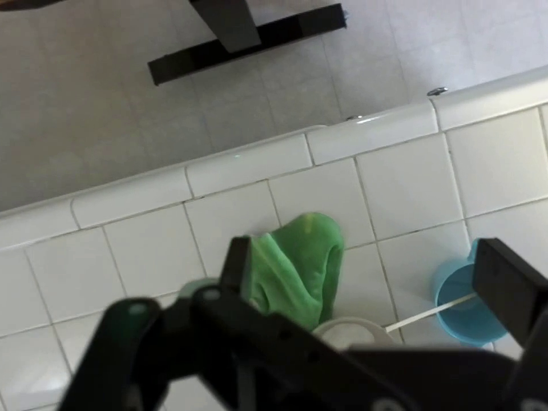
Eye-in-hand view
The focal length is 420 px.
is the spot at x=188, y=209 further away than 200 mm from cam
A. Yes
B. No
A.

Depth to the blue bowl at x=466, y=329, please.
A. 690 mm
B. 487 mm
B.

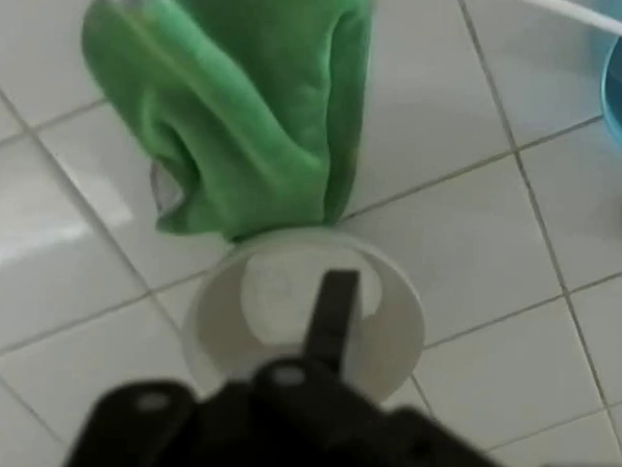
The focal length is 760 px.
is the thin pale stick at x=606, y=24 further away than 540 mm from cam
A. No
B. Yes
A.

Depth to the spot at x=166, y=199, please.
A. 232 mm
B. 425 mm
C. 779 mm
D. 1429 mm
B.

